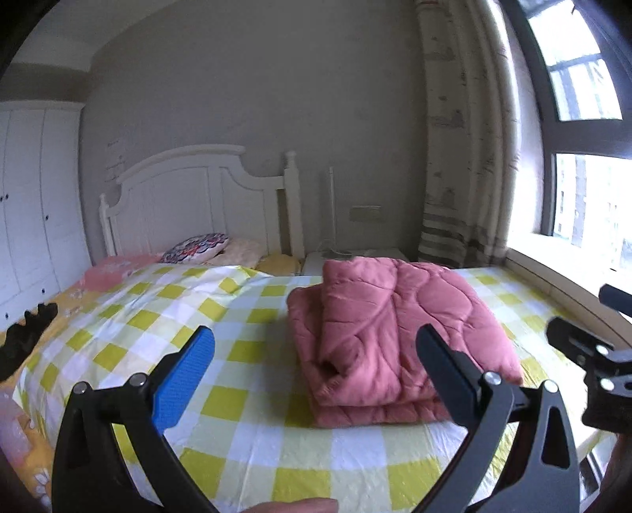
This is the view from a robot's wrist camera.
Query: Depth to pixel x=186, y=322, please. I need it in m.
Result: 0.427 m or so.
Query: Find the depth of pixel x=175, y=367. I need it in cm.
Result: It's about 7.4 cm away.
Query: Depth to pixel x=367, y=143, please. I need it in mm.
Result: Looks like 1216 mm.
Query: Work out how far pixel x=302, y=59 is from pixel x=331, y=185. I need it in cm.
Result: ~81.2 cm
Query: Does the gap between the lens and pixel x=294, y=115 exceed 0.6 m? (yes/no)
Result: yes
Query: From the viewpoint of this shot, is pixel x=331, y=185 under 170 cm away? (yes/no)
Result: yes
